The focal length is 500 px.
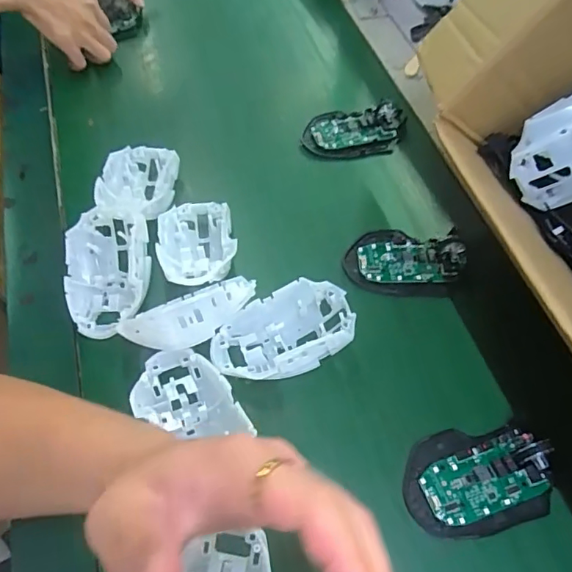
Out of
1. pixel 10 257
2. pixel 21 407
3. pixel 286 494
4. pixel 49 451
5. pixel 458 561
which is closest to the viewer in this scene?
pixel 286 494

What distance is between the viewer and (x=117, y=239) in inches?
17.84

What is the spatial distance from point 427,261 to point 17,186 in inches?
16.27

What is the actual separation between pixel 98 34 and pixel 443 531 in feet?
2.091

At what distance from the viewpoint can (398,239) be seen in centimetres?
48.0

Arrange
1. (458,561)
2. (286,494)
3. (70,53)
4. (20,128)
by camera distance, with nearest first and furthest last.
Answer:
(286,494) < (458,561) < (20,128) < (70,53)

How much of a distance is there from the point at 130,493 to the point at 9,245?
37.8cm

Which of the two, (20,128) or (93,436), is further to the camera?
(20,128)

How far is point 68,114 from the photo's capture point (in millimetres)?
659

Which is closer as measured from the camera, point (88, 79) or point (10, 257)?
point (10, 257)

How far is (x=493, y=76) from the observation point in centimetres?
37.7

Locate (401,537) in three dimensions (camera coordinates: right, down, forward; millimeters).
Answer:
(80, 176, 333)

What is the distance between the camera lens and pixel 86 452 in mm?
253

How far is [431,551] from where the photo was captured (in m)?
0.328

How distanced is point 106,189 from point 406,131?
0.333m

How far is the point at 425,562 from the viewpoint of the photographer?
32.4 cm

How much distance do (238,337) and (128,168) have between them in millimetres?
230

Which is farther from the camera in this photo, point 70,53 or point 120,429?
point 70,53

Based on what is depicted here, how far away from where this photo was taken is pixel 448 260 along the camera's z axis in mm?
457

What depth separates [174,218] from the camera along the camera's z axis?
0.478m

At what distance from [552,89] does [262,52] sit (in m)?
0.373

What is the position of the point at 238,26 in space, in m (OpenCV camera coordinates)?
(-0.068, -0.360, 0.740)

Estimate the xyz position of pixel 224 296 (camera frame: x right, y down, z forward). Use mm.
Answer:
(-47, 10, 380)
